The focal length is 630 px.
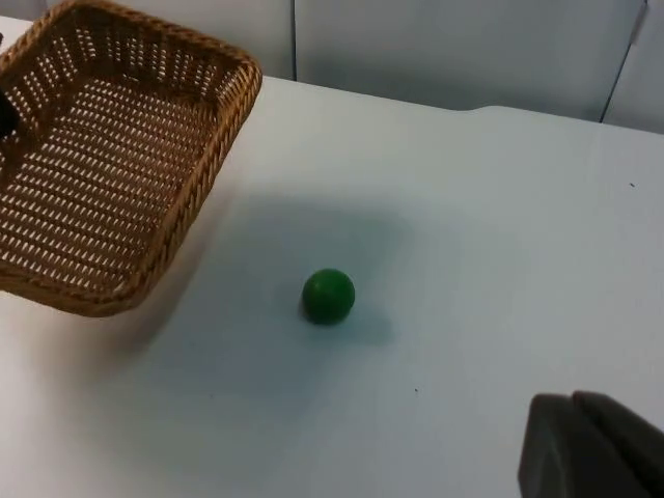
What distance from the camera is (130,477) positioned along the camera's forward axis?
43.4cm

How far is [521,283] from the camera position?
1.905 ft

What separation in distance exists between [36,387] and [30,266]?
9.3 centimetres

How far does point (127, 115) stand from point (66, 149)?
0.067 m

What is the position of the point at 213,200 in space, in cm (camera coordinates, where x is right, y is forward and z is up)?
(-12.0, 64.7, 6.8)

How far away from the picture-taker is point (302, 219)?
631mm

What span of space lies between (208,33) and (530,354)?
2.101 ft

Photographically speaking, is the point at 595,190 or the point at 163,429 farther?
the point at 595,190

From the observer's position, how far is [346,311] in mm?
526

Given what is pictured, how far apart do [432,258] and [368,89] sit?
0.363 metres

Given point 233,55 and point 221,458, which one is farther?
point 233,55

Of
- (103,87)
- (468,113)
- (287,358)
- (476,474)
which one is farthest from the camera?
(468,113)

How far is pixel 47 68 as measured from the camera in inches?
22.12

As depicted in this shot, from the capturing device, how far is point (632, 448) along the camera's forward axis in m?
0.098

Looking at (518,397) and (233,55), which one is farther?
(233,55)

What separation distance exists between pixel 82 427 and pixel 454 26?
2.011 feet

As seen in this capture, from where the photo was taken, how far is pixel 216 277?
57.0 cm

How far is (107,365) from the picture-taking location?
497 millimetres

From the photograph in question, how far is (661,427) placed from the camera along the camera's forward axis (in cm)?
47.8

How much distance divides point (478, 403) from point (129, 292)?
273 millimetres

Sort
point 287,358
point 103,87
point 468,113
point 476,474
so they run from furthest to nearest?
point 468,113, point 103,87, point 287,358, point 476,474

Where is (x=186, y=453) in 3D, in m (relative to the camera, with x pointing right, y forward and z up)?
(-0.102, 0.448, -0.131)

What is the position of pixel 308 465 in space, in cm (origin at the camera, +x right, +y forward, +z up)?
(-1.6, 44.5, -13.9)
